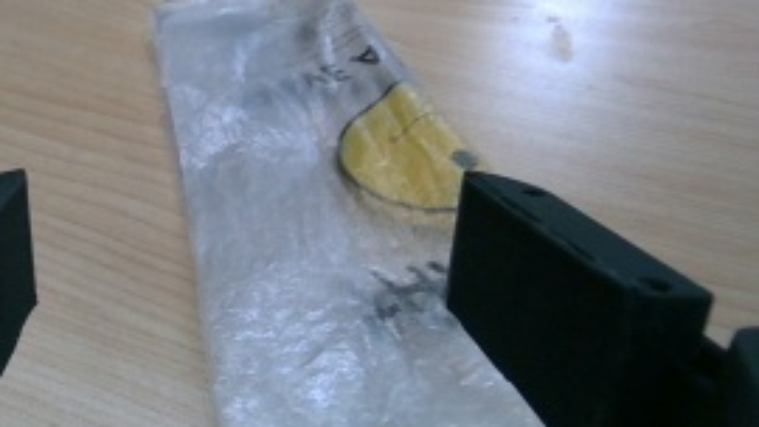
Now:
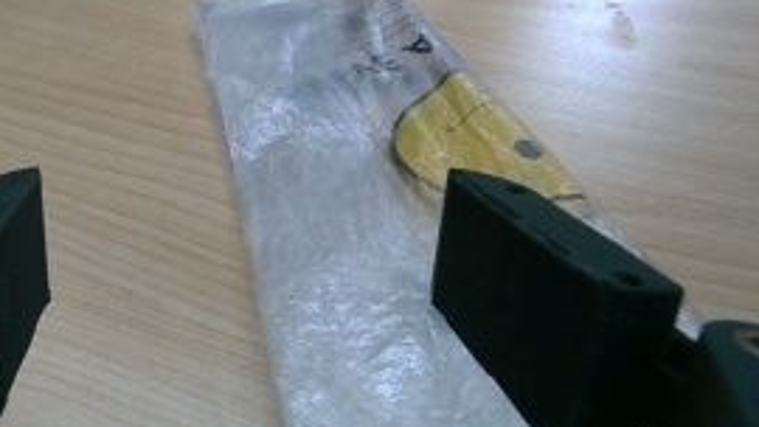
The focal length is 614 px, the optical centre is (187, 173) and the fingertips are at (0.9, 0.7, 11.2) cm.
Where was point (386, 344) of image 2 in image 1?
[321, 349]
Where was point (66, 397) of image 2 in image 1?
[8, 405]
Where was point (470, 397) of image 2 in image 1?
[398, 401]
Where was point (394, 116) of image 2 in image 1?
[341, 126]
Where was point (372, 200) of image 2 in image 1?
[315, 208]
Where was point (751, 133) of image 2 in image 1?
[673, 144]
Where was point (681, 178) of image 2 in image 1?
[608, 187]
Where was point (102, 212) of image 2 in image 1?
[52, 219]
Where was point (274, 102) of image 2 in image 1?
[224, 111]
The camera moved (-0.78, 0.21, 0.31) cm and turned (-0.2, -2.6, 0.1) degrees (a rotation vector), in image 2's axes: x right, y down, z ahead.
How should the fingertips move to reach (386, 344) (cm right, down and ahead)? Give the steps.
Same point in image 1: (321, 349)
Lens distortion: small
Without the rotation = (321, 349) rotated by (0.2, 2.6, -0.1) degrees = (351, 348)
Disparity in x = 351 - 386 = -35 px
Pixels from centre = 351 - 187 = 164 px
Depth = (focal length * move right - pixels from centre * move ahead) / disparity = (614 * (-0.78) - 164 * 0.31) / (-35) = (-478.92 - 50.84) / (-35) = -529.76 / (-35) = 15.1 cm
Right of the camera = (x - centre x) * depth / focal length = (386 - 187) * 15.1 / 614 = 4.9 cm
Down from the camera = (y - centre y) * depth / focal length = (344 - 173) * 15.1 / 614 = 4.2 cm
Offset = (right, down, depth) - fingertips = (4.9, 4.2, 15.1) - (0.9, 0.7, 11.2) = (4.0, 3.5, 3.9) cm
Between the fingers? no
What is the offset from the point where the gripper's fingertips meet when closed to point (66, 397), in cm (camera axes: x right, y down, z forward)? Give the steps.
Same point in image 1: (8, 405)
Lens distortion: small
Without the rotation = (8, 405) rotated by (0.2, 2.6, -0.1) degrees = (38, 400)
Disparity in x = 38 - 66 = -28 px
Pixels from centre = 38 - 187 = -149 px
Depth = (focal length * move right - pixels from centre * move ahead) / disparity = (614 * (-0.78) - (-149) * 0.31) / (-28) = (-478.92 - (-46.19)) / (-28) = -432.73 / (-28) = 15.5 cm
Right of the camera = (x - centre x) * depth / focal length = (66 - 187) * 15.5 / 614 = -3.1 cm
Down from the camera = (y - centre y) * depth / focal length = (397 - 173) * 15.5 / 614 = 5.7 cm
Offset = (right, down, depth) - fingertips = (-3.1, 5.7, 15.5) - (0.9, 0.7, 11.2) = (-4.0, 5.0, 4.3) cm
Between the fingers? no
